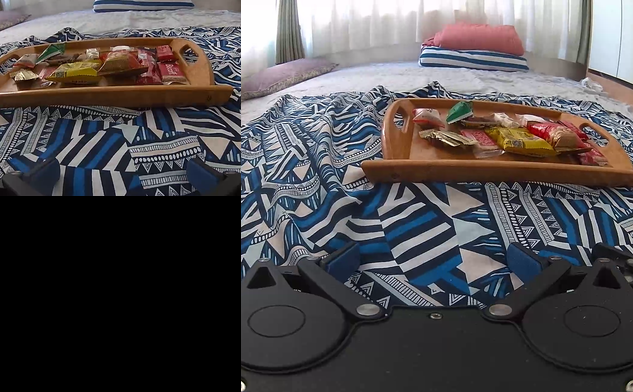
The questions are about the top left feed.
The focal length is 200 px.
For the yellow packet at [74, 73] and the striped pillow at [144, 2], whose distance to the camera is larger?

the striped pillow

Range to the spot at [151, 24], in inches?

roughly 29.0 inches

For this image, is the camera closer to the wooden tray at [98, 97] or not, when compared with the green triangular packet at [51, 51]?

yes

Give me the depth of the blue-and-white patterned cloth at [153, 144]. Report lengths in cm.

roughly 17.9 centimetres

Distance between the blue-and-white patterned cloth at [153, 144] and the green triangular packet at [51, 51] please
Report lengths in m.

roughly 0.262 metres

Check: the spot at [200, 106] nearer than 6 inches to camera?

no

